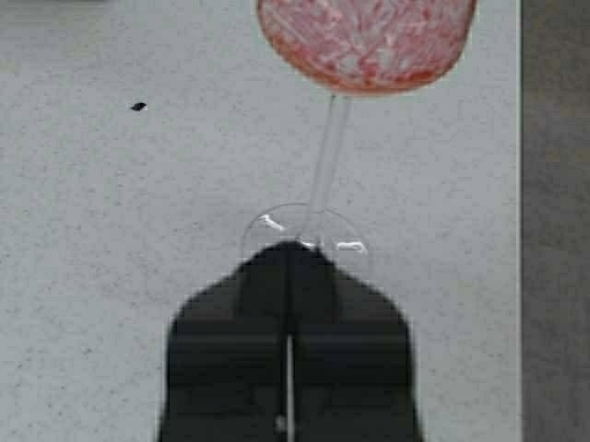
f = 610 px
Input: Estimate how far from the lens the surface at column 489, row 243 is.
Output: About 35.0cm
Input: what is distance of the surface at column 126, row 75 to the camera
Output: About 42.2cm
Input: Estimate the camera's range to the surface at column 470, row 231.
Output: About 35.5cm
